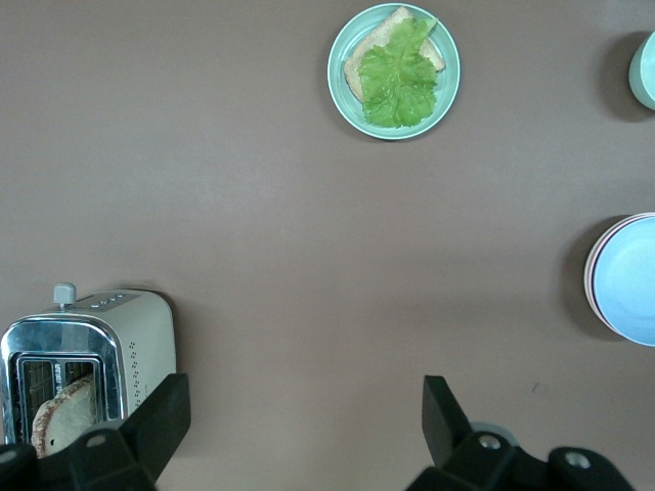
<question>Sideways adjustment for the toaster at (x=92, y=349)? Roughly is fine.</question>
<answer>Estimate: 28 cm left.</answer>
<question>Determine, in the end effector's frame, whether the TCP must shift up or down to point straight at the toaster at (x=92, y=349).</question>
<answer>Shift down.</answer>
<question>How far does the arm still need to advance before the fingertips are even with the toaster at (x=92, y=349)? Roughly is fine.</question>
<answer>Around 31 cm forward.</answer>
